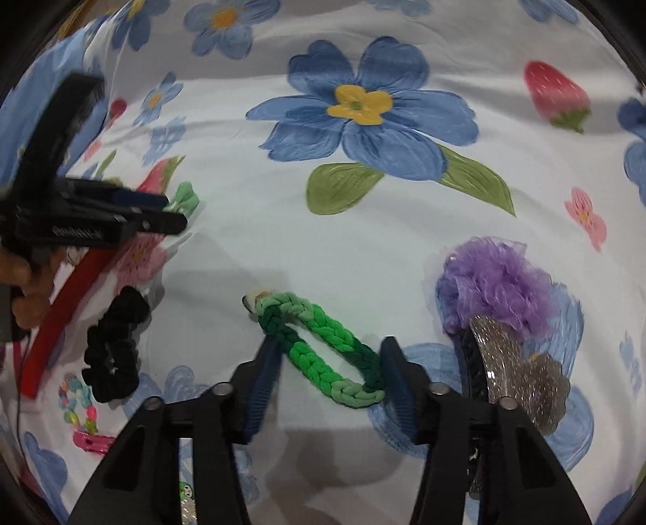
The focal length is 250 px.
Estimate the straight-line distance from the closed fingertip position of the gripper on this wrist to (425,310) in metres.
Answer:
0.059

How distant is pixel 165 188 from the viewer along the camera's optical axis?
225mm

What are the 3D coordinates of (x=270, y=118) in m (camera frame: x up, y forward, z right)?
(0.195, 0.256, -0.071)

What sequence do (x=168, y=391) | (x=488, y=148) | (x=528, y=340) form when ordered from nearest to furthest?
1. (x=528, y=340)
2. (x=168, y=391)
3. (x=488, y=148)

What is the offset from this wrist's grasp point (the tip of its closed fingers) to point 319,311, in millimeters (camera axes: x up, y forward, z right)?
(18, 4, -6)

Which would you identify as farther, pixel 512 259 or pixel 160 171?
pixel 160 171

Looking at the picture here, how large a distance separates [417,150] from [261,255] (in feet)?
0.578

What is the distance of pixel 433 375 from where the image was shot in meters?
0.114

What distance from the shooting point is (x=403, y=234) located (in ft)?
0.536

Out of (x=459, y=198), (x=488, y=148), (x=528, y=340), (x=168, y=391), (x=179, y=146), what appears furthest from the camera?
(x=179, y=146)

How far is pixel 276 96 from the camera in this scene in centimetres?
27.6

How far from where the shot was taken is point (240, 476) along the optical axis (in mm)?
93

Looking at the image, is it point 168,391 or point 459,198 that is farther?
point 459,198

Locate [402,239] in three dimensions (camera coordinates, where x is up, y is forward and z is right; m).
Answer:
(0.025, 0.161, 0.050)

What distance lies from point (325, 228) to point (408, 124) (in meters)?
0.179

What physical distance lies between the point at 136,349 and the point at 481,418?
20.0cm

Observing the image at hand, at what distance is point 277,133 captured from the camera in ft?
0.777

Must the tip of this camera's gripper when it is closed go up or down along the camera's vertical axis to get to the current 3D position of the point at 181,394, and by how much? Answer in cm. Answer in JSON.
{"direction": "down", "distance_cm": 3.3}

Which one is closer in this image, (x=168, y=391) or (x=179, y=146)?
(x=168, y=391)

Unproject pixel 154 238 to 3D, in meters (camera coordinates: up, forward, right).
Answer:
(0.037, 0.191, -0.164)

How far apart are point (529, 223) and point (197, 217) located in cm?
29.4

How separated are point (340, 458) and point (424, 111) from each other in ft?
1.089

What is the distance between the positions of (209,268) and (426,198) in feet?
0.555

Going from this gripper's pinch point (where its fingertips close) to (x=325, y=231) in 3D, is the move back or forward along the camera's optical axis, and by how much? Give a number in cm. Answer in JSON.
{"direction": "forward", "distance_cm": 3.8}

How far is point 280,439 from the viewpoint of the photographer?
10.4 centimetres

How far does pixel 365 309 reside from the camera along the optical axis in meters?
0.140

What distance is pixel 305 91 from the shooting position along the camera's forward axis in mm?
268
